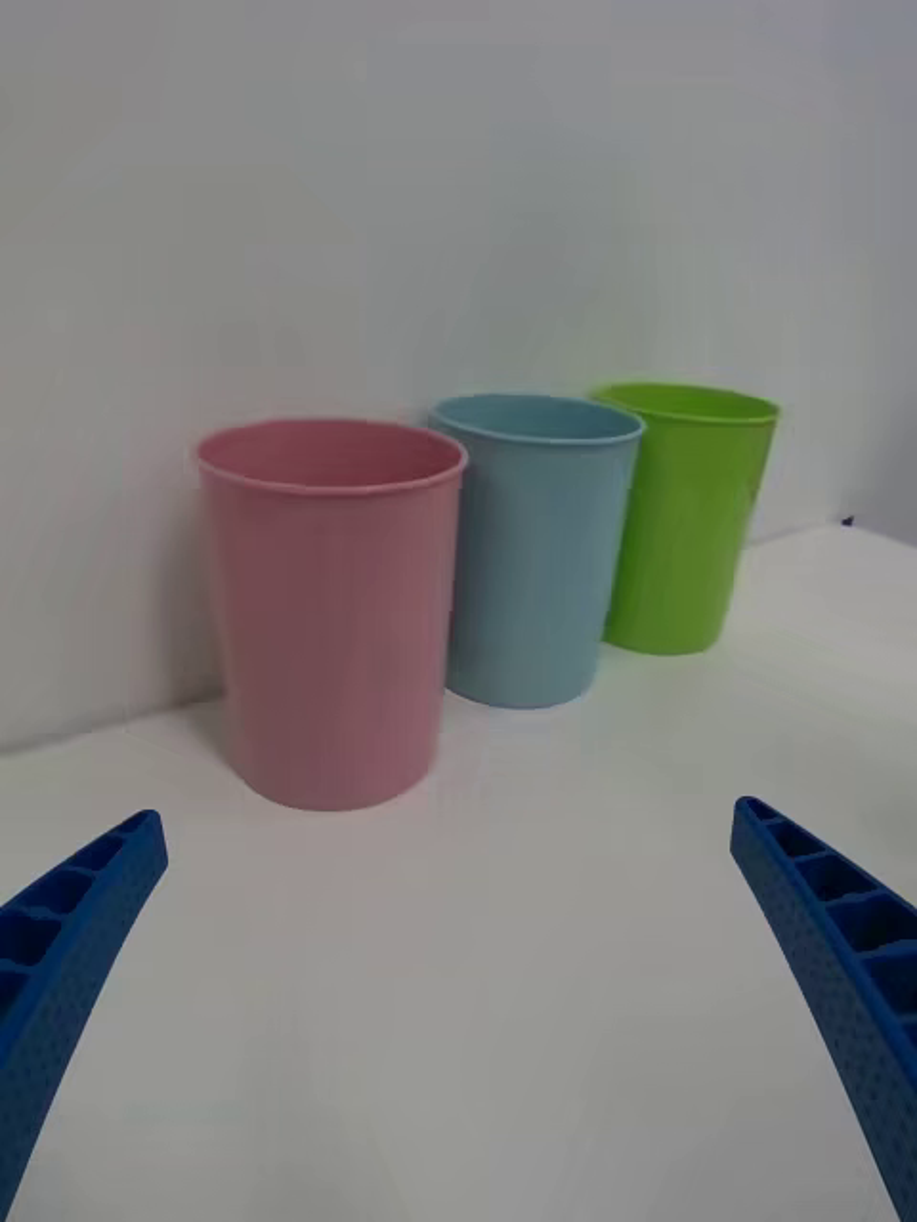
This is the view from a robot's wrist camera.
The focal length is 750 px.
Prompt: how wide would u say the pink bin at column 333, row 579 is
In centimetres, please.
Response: Somewhere near 14.3 centimetres.

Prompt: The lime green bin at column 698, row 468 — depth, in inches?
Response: Close to 24.4 inches.

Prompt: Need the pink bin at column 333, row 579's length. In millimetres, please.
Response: close to 267 millimetres

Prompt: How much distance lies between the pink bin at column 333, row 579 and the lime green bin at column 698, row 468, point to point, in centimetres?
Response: The distance is about 35.2 centimetres.

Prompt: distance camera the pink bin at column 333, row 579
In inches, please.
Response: Around 16.3 inches.

